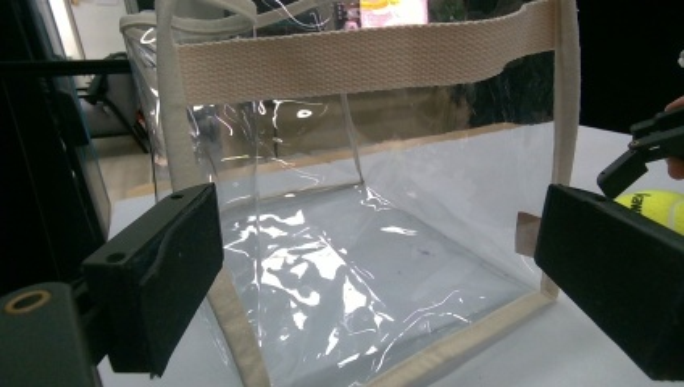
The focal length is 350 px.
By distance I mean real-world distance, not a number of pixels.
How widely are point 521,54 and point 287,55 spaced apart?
0.366 feet

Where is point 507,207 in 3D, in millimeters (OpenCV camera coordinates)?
(126, 10, 266)

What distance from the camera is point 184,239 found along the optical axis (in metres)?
0.078

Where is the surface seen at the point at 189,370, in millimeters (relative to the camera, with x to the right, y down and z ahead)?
(-91, 105, 207)

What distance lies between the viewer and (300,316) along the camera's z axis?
0.234m

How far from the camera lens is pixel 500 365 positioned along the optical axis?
7.47 inches

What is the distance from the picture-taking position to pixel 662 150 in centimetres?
27.3

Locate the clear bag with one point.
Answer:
(355, 224)

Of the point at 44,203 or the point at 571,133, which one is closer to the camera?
the point at 571,133

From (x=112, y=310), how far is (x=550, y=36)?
0.209 m

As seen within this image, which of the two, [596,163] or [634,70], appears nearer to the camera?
[596,163]

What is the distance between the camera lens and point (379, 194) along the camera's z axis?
0.410 metres

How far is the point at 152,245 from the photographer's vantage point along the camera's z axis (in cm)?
6.8

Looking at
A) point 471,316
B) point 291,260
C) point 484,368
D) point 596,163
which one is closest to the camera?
point 484,368

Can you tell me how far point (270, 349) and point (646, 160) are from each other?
32.6cm

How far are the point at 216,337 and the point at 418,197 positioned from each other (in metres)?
0.262

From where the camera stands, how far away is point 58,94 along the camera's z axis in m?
1.194

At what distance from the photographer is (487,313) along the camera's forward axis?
0.758 ft
